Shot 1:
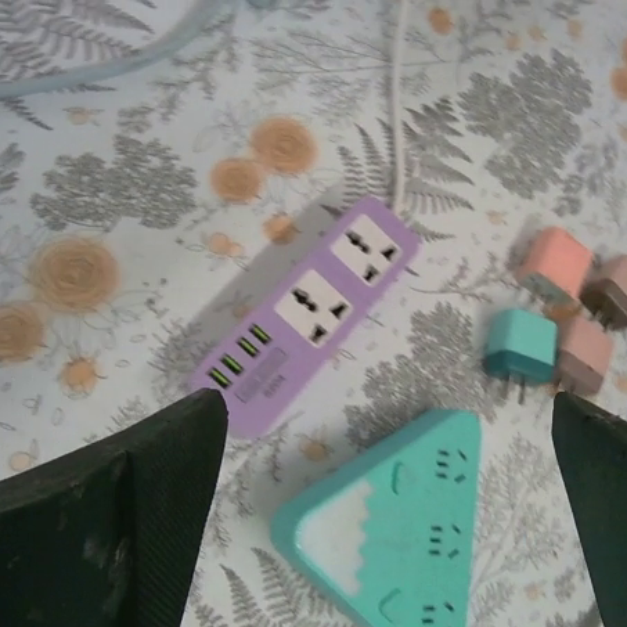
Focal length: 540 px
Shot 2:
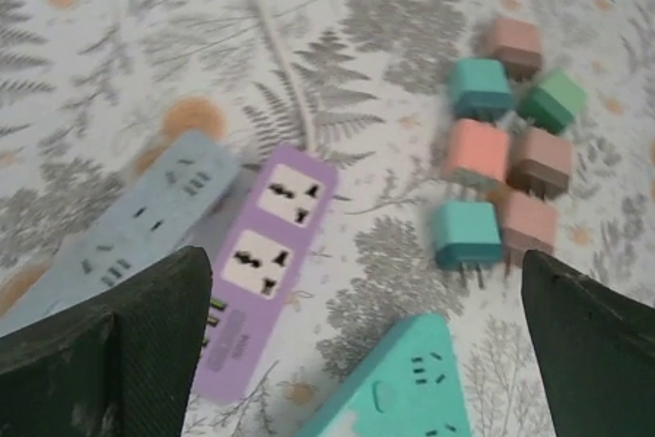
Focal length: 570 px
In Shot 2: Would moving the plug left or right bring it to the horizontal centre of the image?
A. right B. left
B
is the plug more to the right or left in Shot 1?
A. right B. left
A
